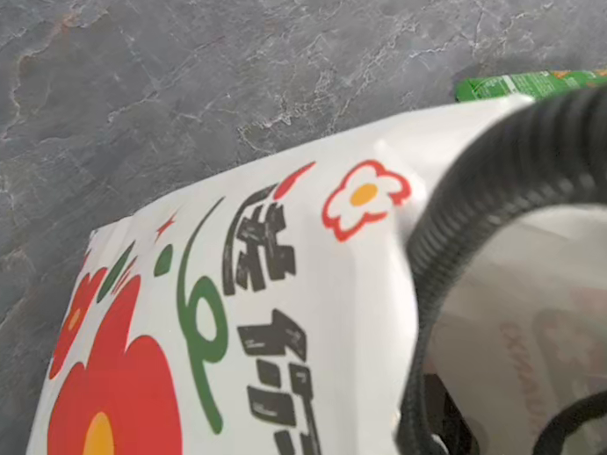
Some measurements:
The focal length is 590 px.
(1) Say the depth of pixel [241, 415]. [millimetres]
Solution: 124mm
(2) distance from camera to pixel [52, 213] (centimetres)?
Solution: 35cm
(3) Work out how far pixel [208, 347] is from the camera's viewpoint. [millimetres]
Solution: 137mm
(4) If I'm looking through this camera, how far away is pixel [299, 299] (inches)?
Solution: 4in
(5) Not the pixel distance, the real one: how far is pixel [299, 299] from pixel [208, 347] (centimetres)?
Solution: 4cm
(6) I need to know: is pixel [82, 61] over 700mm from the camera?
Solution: no
